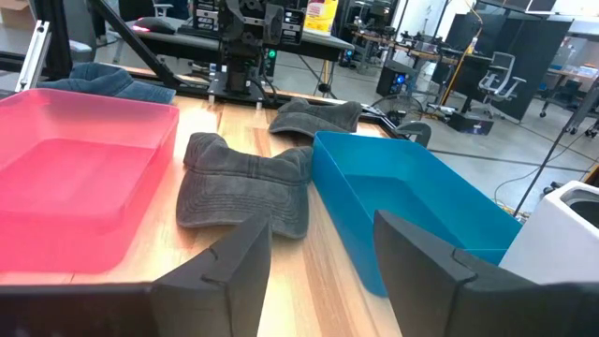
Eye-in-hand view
lateral move to align with the stitched brim @ <221, 199> ... Left 8.6 cm.
sideways move to the grey cap @ <238, 183> ... Left 7.3 cm.
TCP approach distance the blue bin @ <375, 173> ... 38.5 cm.
approach-axis distance from fingertips to the stitched brim @ <221, 199> ... 17.6 cm.
the blue bin @ <375, 173> L/R of the gripper ... Right.
fingers to the grey cap @ <238, 183> forward along the gripper's axis ... 19.9 cm.
